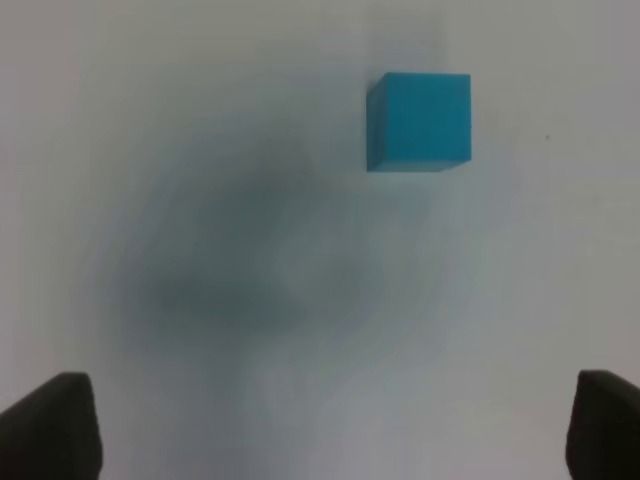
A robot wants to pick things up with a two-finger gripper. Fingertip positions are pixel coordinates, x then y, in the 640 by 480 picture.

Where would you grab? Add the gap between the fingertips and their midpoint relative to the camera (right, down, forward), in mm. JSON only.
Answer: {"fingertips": [[350, 127], [472, 129]], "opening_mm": 65, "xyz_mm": [49, -47, 258]}

